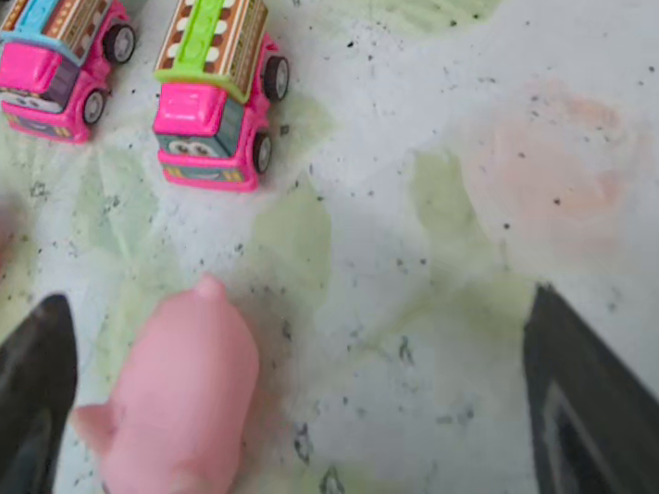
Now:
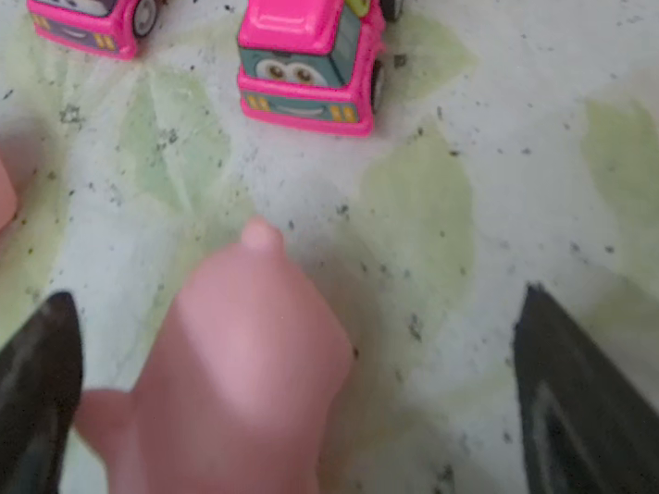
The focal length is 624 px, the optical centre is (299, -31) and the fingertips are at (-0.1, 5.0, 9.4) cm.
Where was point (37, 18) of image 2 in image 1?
[9, 116]
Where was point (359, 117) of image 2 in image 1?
[245, 177]
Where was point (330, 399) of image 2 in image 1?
[249, 393]
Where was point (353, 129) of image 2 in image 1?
[244, 186]
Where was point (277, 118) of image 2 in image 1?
[190, 182]
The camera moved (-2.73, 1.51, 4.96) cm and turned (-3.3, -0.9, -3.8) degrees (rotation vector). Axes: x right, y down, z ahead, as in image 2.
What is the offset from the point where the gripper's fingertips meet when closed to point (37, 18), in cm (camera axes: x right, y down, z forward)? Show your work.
Same point in image 1: (9, 116)
Lens distortion: small, but non-square pixels can throw off triangulation
Depth by eye ≈ 15.5 cm
Right of the camera = (x - centre x) * depth / focal length = (37 - 299) * 15.5 / 624 = -6.5 cm
Down from the camera = (y - centre y) * depth / focal length = (18 - (-31)) * 15.5 / 624 = 1.2 cm
Offset = (right, down, depth) - fingertips = (-6.5, 1.2, 15.5) - (-0.1, 5.0, 9.4) = (-6.4, -3.8, 6.1) cm
Between the fingers? no
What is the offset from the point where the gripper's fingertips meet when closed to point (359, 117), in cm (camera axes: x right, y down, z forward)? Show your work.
Same point in image 1: (245, 177)
Lens distortion: small
Corrected for the turn = (245, 177) rotated by (3.3, 0.9, 3.8) degrees = (243, 134)
Disparity in x = 243 - 359 = -116 px
Pixels from centre = 243 - 299 = -56 px
Depth = (focal length * move right - pixels from centre * move ahead) / disparity = (624 * (-2.73) - (-56) * 4.96) / (-116) = (-1703.52 - (-277.76)) / (-116) = -1425.76 / (-116) = 12.3 cm
Right of the camera ≈ 1.2 cm
Down from the camera ≈ 2.7 cm
Offset = (right, down, depth) - fingertips = (1.2, 2.7, 12.3) - (-0.1, 5.0, 9.4) = (1.3, -2.3, 2.9) cm
Between the fingers? no
